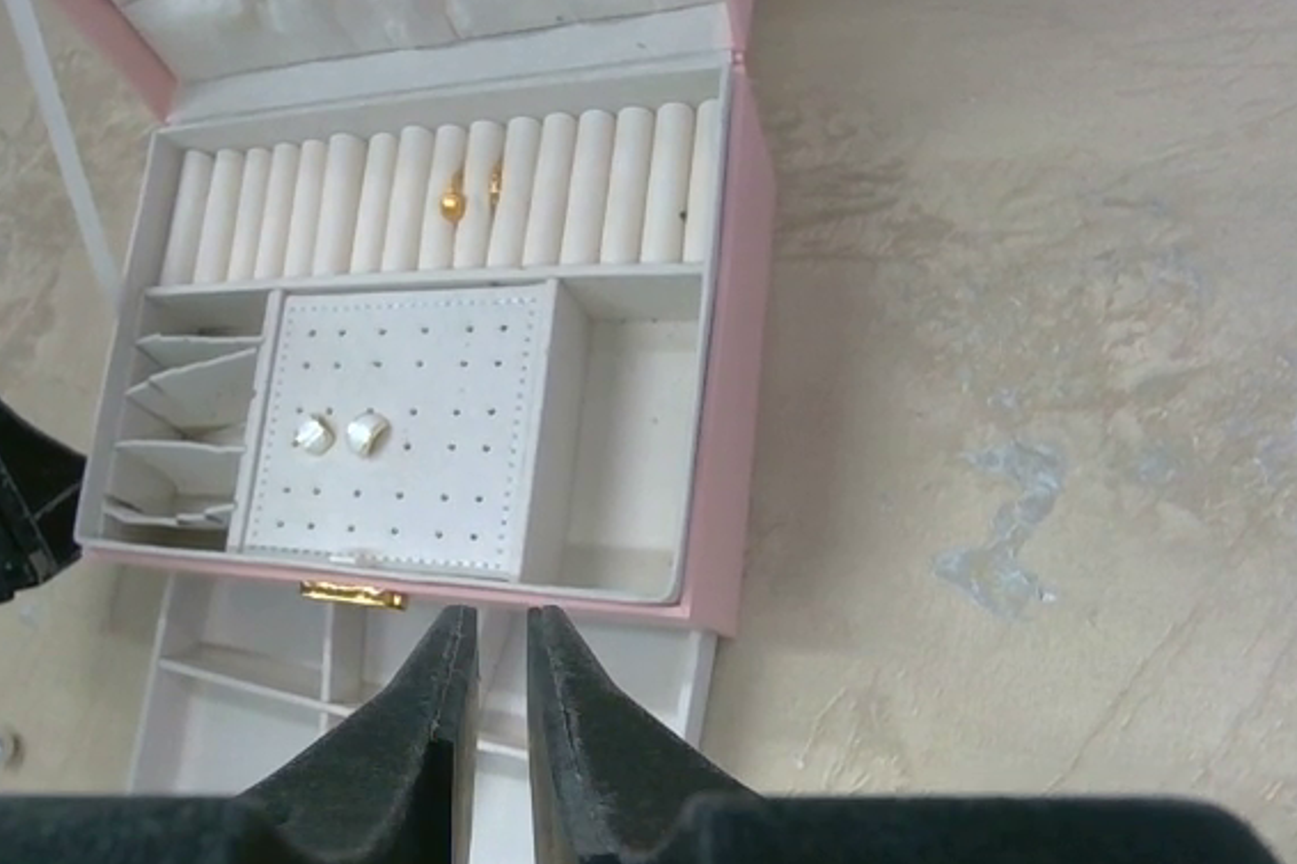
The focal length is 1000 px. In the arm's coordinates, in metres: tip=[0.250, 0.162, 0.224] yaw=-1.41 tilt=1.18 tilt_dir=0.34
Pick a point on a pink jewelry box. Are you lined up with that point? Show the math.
Pink jewelry box: at (273, 658)
Going straight down, the gripper lands at: (752, 707)
Offset right in the picture ≈ -0.191 m
Offset up in the picture ≈ 0.024 m
Picture right, in the arm's axes = (cos(yaw), sin(yaw)) = (cos(-1.41), sin(-1.41)) = (0.160, -0.987)
Picture up, in the arm's axes = (-sin(yaw), cos(yaw)) = (0.987, 0.160)
Move = offset right × picture right + offset up × picture up = -0.191 × (0.160, -0.987) + 0.024 × (0.987, 0.160) = (-0.007, 0.192) m
Target = tip + move = (0.250, 0.162) + (-0.007, 0.192) = (0.243, 0.354) m
Distance to move = √((-0.007)² + 0.192²) = 0.192 m
Lined up (within 0.02 m)? 0.192 ≥ 0.02, so no
